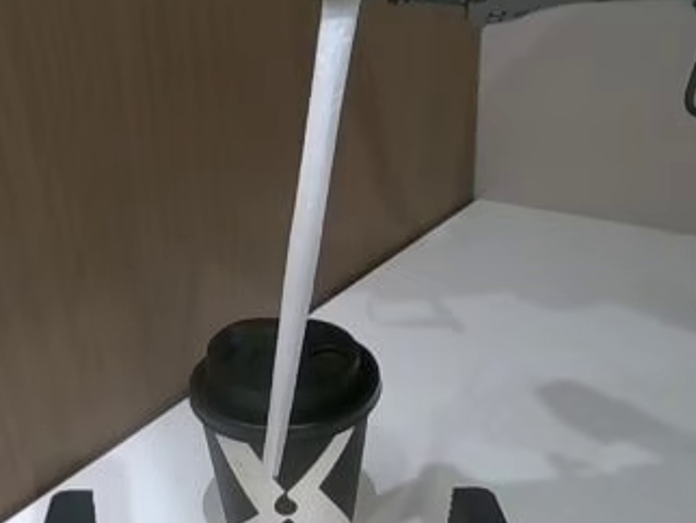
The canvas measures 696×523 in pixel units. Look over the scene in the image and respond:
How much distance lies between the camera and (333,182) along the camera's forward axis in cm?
67.4

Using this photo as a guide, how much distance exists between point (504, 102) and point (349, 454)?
0.556 m

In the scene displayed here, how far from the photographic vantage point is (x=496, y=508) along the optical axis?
0.172m

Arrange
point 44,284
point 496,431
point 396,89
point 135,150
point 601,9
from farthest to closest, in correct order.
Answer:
point 601,9 > point 396,89 > point 496,431 > point 135,150 > point 44,284

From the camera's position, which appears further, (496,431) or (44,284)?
(496,431)

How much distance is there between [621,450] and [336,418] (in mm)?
220

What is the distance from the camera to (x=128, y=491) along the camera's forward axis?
0.467 metres

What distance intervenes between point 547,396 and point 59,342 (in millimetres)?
310

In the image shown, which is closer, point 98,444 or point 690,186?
point 98,444

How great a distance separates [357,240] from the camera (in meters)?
0.729

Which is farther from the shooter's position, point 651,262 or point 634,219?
point 634,219

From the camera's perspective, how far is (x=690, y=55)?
30.50 inches

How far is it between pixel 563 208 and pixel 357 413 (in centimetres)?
55.7

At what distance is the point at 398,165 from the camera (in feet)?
2.496

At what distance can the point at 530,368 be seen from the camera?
0.599 metres

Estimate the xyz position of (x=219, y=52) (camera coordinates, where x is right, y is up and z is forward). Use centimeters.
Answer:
(-8.0, 12.7, 53.1)

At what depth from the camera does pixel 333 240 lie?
69.1cm

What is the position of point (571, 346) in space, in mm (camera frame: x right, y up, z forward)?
(158, -62, 626)

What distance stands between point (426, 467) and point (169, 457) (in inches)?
6.01

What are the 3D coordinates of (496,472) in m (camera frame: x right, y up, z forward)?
(0.084, -0.120, 0.488)

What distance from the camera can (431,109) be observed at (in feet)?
2.598

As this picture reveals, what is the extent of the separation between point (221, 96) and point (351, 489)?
0.263m

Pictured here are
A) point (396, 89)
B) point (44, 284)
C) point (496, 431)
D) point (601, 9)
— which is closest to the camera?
point (44, 284)
